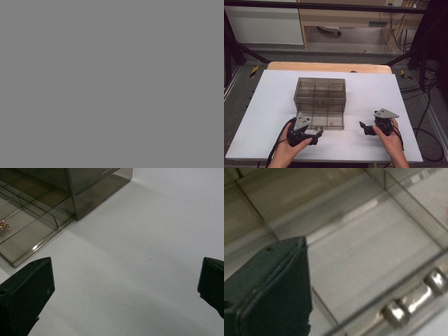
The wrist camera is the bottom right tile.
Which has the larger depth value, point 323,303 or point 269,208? point 269,208
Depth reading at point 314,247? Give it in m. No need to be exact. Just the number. 0.20
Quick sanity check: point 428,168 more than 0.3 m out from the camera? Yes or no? no
